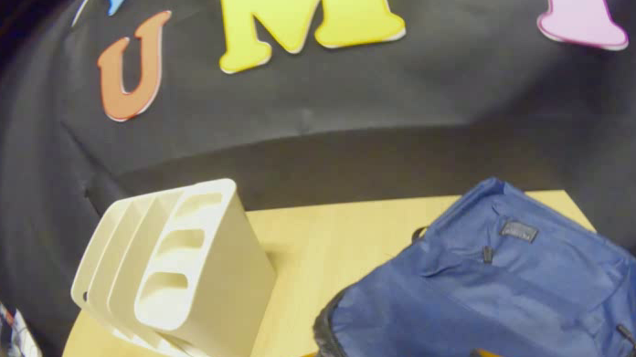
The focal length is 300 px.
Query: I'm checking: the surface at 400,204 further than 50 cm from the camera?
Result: yes
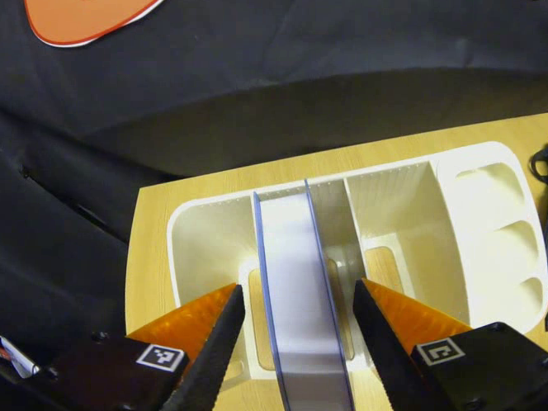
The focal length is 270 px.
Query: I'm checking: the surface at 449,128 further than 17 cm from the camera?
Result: yes
